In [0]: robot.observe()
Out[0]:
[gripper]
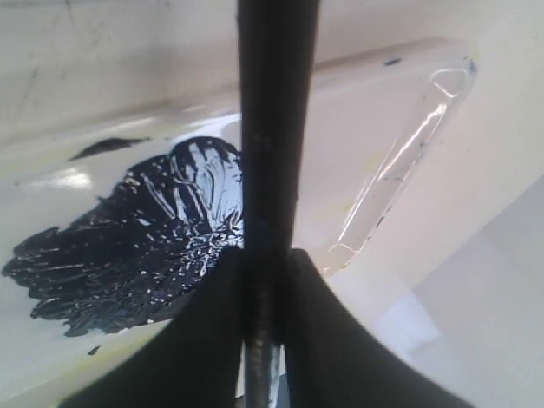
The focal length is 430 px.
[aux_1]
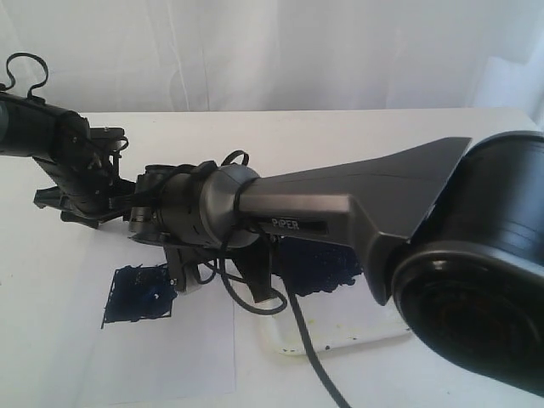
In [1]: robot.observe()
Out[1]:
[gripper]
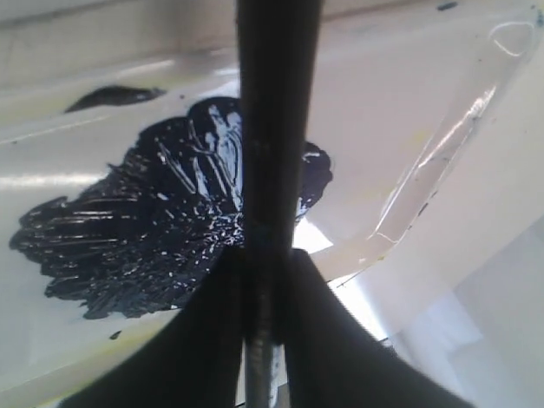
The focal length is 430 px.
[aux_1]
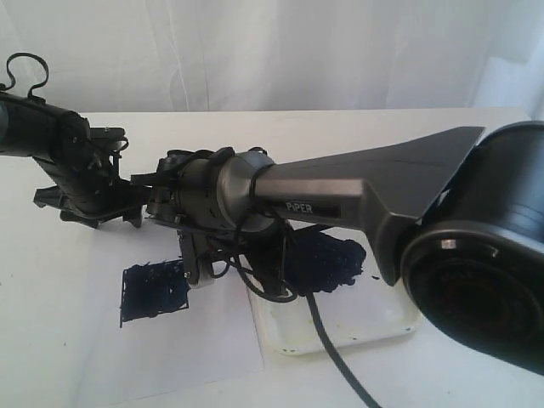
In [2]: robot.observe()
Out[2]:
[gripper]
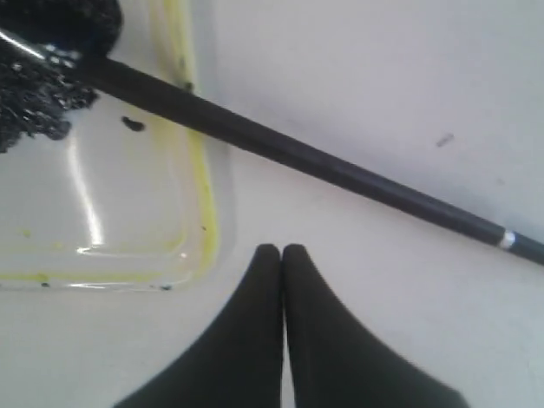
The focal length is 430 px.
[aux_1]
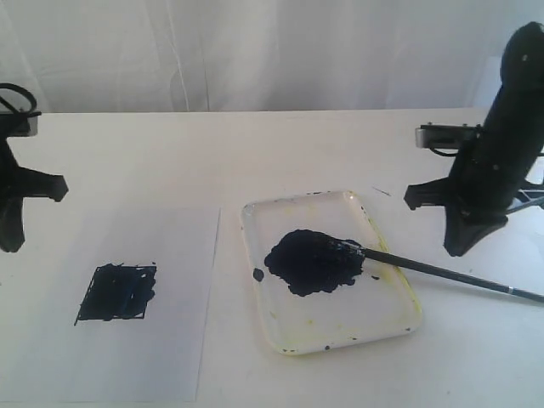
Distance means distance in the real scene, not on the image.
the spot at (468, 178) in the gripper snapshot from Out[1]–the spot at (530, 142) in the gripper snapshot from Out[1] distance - 43 mm
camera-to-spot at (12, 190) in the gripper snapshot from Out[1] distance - 114 mm
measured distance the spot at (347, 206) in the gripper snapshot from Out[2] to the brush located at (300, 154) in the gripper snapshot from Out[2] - 34 mm
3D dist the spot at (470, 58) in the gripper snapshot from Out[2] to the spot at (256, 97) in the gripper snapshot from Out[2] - 82 mm
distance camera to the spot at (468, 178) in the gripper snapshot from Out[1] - 246 mm
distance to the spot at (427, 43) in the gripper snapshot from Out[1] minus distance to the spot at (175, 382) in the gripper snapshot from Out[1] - 74 mm
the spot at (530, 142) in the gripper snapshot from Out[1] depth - 249 mm
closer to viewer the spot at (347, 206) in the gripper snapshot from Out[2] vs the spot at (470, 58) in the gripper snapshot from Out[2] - the spot at (470, 58) in the gripper snapshot from Out[2]
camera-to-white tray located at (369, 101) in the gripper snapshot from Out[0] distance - 163 mm
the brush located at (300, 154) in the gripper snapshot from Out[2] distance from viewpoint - 171 mm
